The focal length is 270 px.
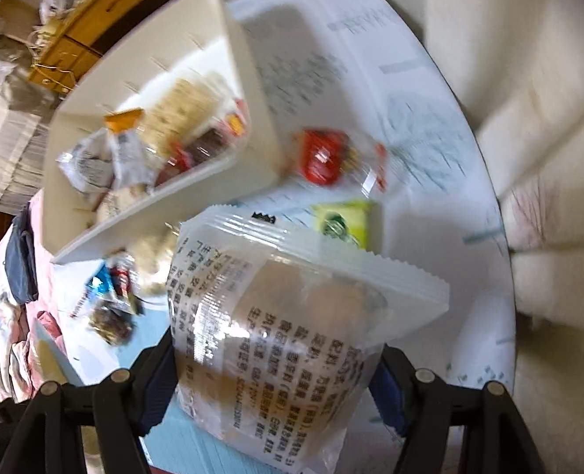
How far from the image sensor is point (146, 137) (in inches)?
9.37

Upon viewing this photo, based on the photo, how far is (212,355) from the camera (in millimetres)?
83

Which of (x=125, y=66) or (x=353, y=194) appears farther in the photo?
(x=125, y=66)

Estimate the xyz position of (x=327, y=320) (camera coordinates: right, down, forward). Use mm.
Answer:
(11, 24, 76)

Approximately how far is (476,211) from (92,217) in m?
0.43

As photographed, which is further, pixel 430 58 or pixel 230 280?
pixel 430 58

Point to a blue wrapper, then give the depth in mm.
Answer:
(99, 286), 247 mm

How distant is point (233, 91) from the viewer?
0.801 ft

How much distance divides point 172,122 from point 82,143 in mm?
134

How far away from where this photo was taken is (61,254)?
0.20 metres

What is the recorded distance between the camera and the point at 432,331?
0.17 metres

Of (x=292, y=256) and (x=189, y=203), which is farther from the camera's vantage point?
(x=189, y=203)

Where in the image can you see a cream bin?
(252, 93)

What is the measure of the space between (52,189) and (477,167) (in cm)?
46.6

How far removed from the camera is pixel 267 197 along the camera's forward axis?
0.732 ft

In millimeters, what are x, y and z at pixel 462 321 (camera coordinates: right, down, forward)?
(131, 61, 168)

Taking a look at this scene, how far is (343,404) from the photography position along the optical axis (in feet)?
0.27

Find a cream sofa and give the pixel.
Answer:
(535, 79)

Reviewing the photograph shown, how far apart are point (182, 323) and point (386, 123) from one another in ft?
0.67

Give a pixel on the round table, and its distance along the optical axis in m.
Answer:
(424, 93), 0.187 m

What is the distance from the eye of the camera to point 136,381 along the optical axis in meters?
0.07

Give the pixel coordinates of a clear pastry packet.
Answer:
(293,334)
